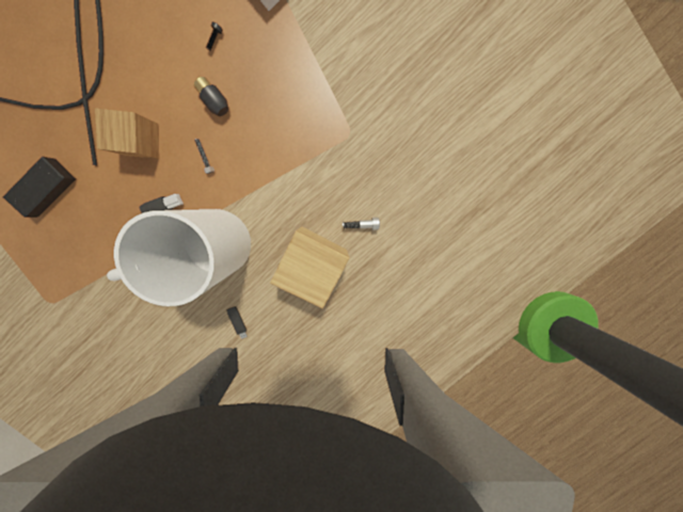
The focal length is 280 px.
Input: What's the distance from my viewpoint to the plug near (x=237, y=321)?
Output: about 339 millimeters
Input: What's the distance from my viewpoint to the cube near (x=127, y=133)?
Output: about 268 millimeters
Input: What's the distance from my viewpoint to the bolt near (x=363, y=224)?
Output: about 316 millimeters
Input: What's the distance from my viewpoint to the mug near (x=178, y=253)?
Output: about 306 millimeters
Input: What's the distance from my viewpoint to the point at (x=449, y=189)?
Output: about 325 millimeters
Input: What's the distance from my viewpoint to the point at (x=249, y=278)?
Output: about 336 millimeters
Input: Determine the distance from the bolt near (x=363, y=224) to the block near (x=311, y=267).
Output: about 84 millimeters
